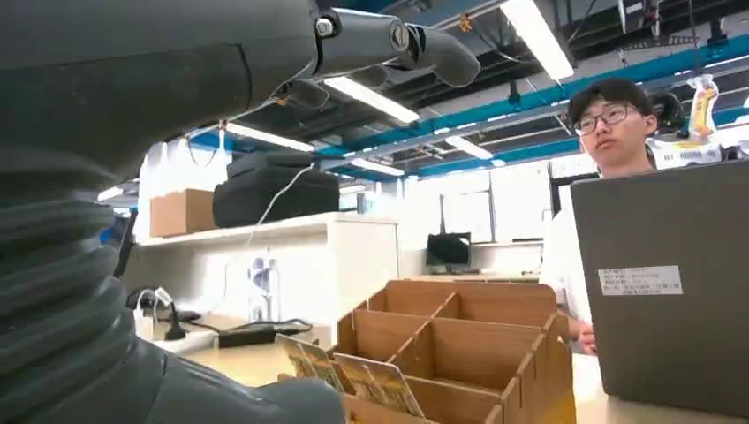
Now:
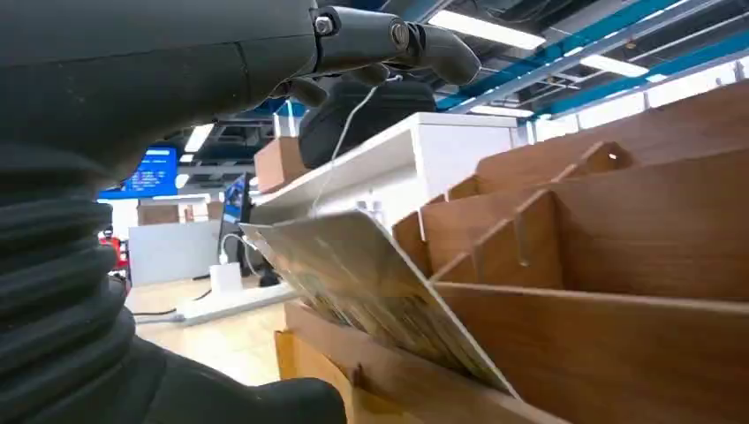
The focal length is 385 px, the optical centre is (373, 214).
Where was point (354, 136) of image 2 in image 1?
[274, 214]
